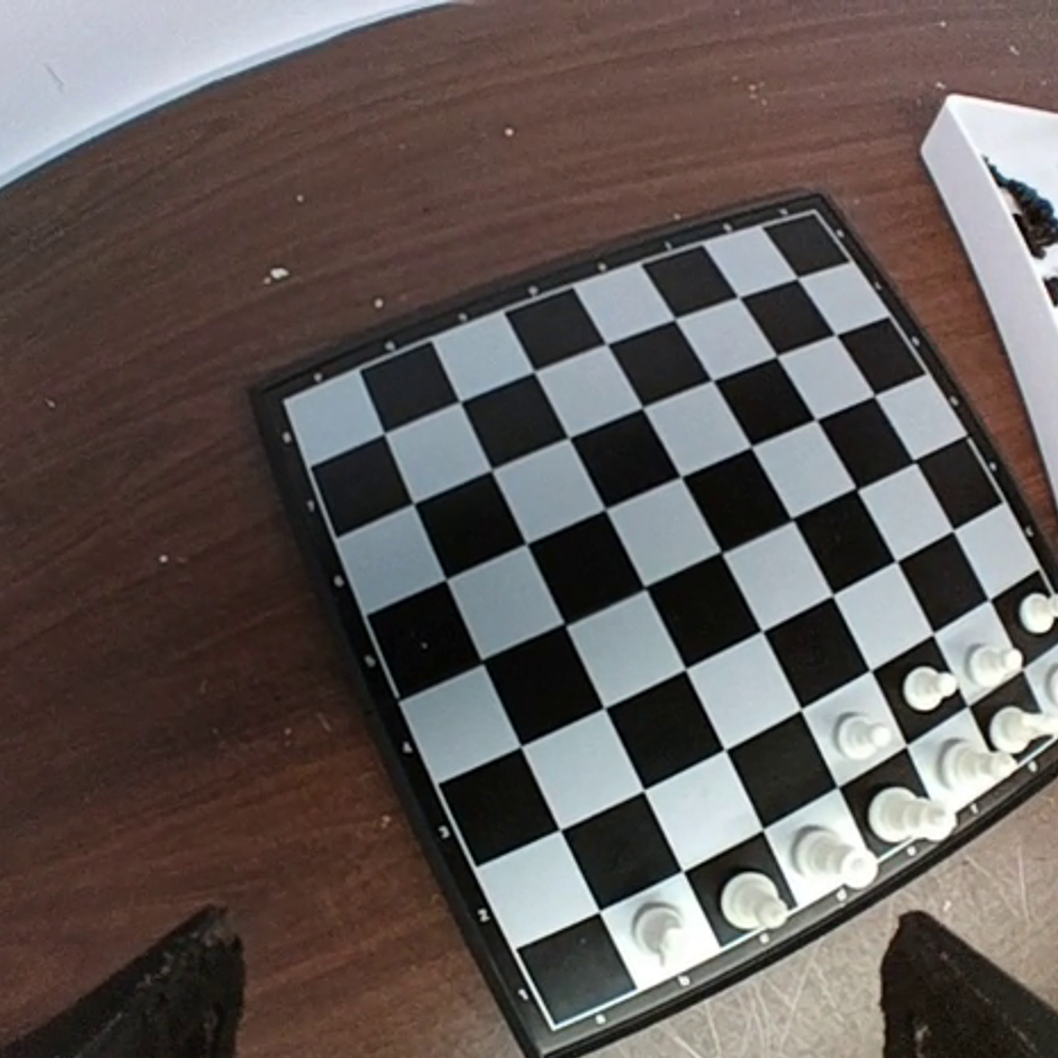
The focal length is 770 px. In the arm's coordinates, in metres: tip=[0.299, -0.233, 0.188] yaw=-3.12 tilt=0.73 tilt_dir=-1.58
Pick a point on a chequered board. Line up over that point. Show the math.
Chequered board: pixel (645, 513)
Going straight down, the gripper lands at: (553, 869)
Offset right in the image: about 0.033 m
Offset up in the image: about 0.127 m
Image right, in the arm's axes = (cos(yaw), sin(yaw)) = (cos(-3.12), sin(-3.12)) = (-1.000, -0.022)
Image up, in the arm's axes = (-sin(yaw), cos(yaw)) = (0.022, -1.000)
Move = offset right * image right + offset up * image up = 0.033 * (-1.000, -0.022) + 0.127 * (0.022, -1.000) = (-0.030, -0.128) m
Target = tip + move = (0.299, -0.233) + (-0.030, -0.128) = (0.269, -0.361) m
Distance to move = sqrt((-0.030)^2 + (-0.128)^2) = 0.131 m
Already lined up (within 0.02 m)? 0.131 >= 0.02, so no
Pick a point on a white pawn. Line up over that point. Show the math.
White pawn: pixel (897, 817)
Going straight down, the gripper lands at: (553, 869)
Offset right in the image: about 0.118 m
Offset up in the image: about 0.013 m
Image right, in the arm's axes = (cos(yaw), sin(yaw)) = (cos(-3.12), sin(-3.12)) = (-1.000, -0.022)
Image up, in the arm's axes = (-sin(yaw), cos(yaw)) = (0.022, -1.000)
Move = offset right * image right + offset up * image up = 0.118 * (-1.000, -0.022) + 0.013 * (0.022, -1.000) = (-0.118, -0.016) m
Target = tip + move = (0.299, -0.233) + (-0.118, -0.016) = (0.181, -0.249) m
Distance to move = sqrt((-0.118)^2 + (-0.016)^2) = 0.119 m
Already lined up (within 0.02 m)? 0.119 >= 0.02, so no
